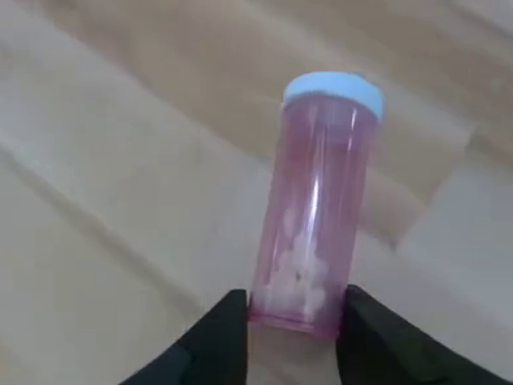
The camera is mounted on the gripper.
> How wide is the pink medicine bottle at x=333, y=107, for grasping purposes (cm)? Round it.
I'd estimate 2 cm.
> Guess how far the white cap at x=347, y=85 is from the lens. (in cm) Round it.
Looks like 10 cm.
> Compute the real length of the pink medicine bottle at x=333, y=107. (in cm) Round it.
Best guess, 6 cm.
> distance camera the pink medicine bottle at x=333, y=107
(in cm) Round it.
Around 10 cm.
